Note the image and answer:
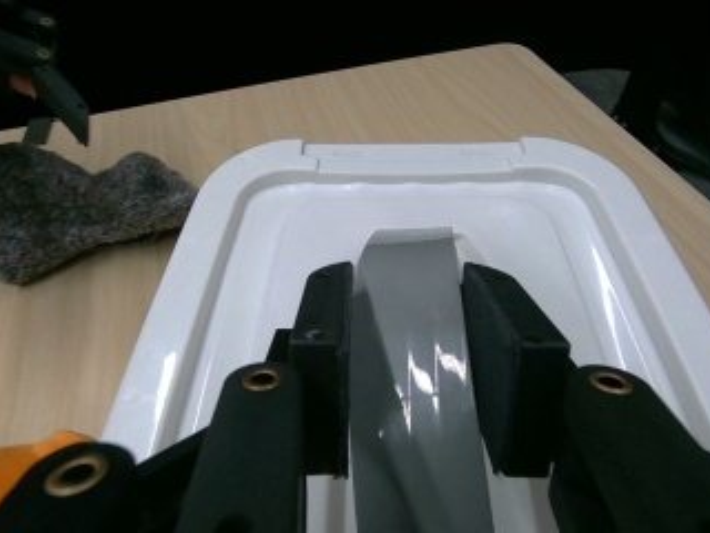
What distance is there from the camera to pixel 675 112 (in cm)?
141.2

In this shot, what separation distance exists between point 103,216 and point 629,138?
17.01 inches

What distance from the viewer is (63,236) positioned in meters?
0.324

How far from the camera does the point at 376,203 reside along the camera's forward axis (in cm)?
18.8

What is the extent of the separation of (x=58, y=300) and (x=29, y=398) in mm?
71

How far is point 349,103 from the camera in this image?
18.65 inches

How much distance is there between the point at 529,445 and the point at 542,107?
0.456 meters

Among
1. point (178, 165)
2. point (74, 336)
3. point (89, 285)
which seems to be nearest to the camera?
point (74, 336)

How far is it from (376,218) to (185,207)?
0.182m

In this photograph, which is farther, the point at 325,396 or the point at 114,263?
the point at 114,263

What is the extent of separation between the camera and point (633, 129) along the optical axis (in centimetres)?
145.1

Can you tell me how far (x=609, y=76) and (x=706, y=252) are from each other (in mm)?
1412

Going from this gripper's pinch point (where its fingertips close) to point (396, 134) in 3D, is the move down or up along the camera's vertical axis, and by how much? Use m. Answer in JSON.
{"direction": "up", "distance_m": 0.127}

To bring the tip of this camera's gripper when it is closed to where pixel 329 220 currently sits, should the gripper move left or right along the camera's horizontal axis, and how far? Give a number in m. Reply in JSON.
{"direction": "left", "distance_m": 0.019}

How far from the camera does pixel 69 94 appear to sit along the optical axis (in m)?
0.265

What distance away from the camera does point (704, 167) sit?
140.4 cm

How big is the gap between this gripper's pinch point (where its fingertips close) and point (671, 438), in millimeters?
64

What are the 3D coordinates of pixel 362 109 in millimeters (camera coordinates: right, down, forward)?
(8, -151, 465)

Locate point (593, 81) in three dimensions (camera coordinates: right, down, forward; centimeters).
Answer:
(75.7, -58.8, 151.4)

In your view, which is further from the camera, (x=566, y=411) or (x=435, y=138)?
(x=435, y=138)

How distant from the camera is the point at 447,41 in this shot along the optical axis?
1109 millimetres

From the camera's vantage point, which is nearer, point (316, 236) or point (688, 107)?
point (316, 236)

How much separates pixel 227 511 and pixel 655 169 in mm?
449

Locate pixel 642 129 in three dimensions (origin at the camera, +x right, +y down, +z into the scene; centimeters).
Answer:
(87.3, -41.5, 144.8)

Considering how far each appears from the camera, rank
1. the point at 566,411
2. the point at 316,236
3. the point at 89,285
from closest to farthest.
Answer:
the point at 566,411, the point at 316,236, the point at 89,285

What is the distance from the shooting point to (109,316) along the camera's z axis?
1.030 feet

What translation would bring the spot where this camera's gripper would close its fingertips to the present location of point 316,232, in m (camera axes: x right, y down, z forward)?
(-0.024, -0.019, 0.065)
